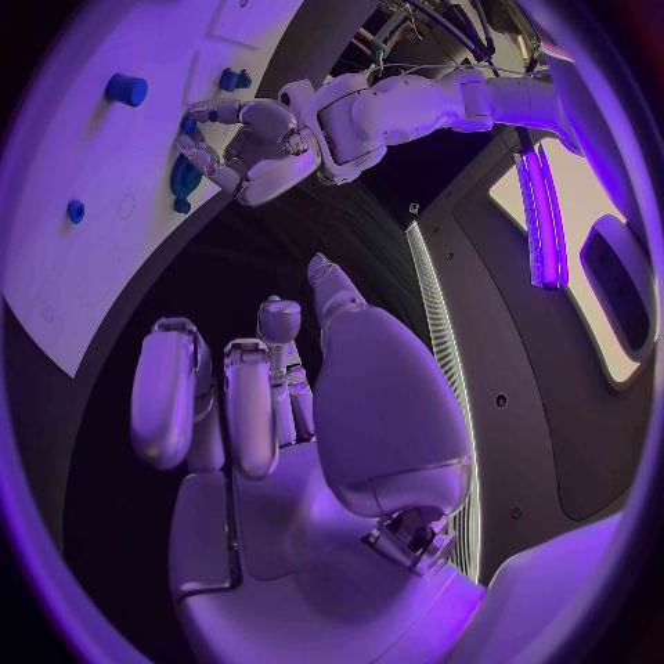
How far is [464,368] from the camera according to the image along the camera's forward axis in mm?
1330

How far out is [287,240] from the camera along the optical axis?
39.33 inches

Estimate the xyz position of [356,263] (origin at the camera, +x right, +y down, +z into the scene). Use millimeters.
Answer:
(228, -428, 1409)

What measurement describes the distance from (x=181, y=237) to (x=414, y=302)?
6.634 ft

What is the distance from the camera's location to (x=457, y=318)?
5.106ft

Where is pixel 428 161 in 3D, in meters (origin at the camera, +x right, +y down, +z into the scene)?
(1.553, -2.104, 2.151)

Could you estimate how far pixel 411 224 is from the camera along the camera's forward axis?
2.795 meters

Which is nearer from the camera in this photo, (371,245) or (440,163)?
(371,245)

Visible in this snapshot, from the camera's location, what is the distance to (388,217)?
2505 mm

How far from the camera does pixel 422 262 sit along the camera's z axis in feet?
7.514

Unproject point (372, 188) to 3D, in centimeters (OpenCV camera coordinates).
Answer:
(71.9, -180.5, 255.4)

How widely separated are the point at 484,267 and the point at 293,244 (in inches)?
70.43

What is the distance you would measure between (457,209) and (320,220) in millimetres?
2020

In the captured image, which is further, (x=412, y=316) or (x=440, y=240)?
(x=440, y=240)

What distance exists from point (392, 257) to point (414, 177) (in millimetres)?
1487

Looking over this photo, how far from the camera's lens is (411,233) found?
2730 millimetres

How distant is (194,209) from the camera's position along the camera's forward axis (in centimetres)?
26.2

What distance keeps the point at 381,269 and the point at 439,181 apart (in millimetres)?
2031

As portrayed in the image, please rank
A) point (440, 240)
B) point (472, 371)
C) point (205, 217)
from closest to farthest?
point (205, 217) → point (472, 371) → point (440, 240)

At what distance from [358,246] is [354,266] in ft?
0.855

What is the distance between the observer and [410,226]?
2824mm

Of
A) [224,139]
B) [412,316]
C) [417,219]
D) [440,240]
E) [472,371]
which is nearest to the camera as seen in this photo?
[224,139]
